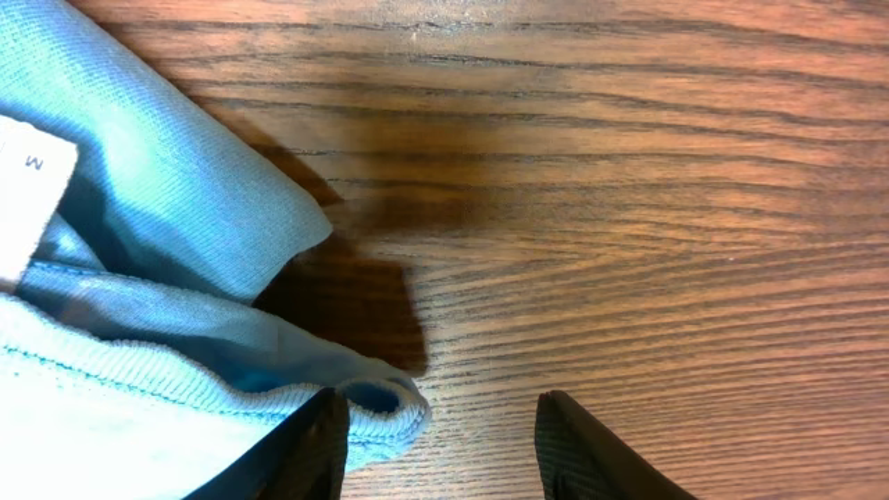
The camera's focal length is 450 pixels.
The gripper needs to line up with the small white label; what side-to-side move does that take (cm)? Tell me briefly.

Close to 7.5 centimetres left.

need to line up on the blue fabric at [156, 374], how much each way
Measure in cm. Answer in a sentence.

Move 5.7 centimetres left and 1.1 centimetres up to align with the blue fabric.

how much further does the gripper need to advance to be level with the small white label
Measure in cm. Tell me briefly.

About 1.1 centimetres.

